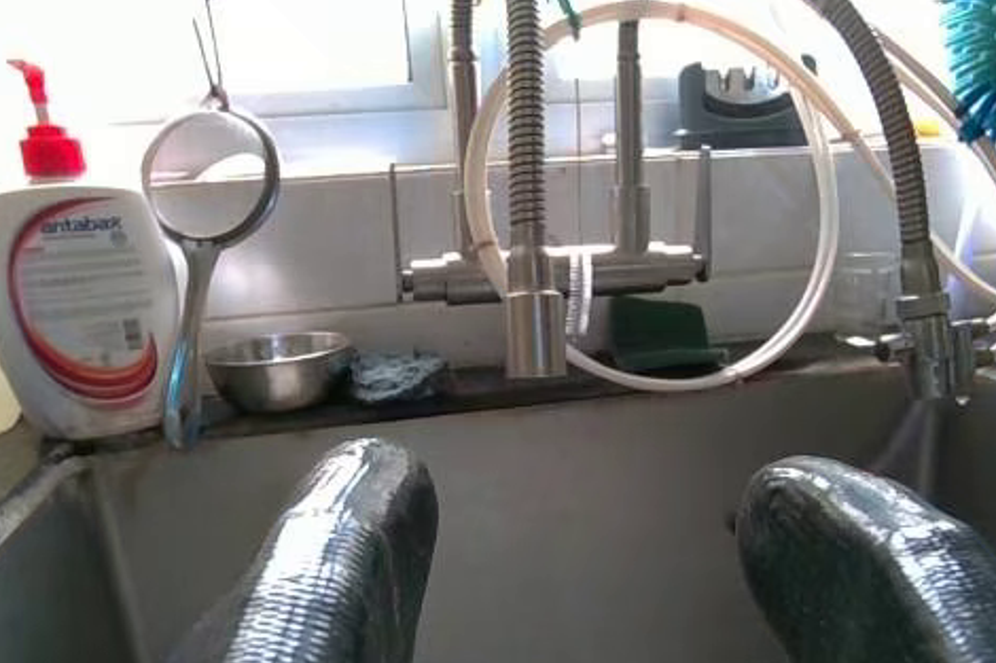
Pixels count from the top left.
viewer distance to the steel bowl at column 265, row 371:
46.1 centimetres.
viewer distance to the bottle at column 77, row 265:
42.9 centimetres.
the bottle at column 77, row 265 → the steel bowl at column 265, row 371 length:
10.5 centimetres.
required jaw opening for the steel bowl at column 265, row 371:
7.3 centimetres.
